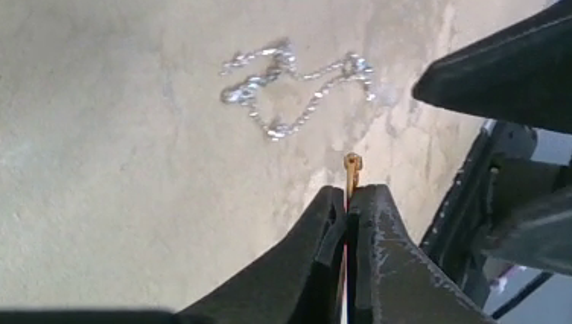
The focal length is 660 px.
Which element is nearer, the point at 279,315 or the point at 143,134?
the point at 279,315

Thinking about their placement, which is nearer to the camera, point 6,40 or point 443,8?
point 6,40

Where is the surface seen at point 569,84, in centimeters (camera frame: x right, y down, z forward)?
(8.6, -2.3, 18.7)

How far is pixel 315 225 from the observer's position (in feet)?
0.38

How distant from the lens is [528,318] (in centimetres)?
65.3

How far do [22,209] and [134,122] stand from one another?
53mm

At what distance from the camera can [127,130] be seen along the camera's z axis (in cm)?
27.7

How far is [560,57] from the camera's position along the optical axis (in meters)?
0.18

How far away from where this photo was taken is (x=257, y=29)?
32.3 cm

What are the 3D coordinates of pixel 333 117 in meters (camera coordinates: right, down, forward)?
(0.029, -0.026, 0.379)

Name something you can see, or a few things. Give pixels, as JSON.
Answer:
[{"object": "silvery chain", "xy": [294, 84]}]

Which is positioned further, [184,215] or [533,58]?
[184,215]

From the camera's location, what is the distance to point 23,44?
0.788 ft

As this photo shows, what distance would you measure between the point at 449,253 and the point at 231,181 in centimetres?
23.4

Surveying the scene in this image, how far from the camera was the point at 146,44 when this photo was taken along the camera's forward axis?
277 millimetres

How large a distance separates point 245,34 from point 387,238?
0.23 m

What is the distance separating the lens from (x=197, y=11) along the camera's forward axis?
0.29m

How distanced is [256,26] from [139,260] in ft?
0.40
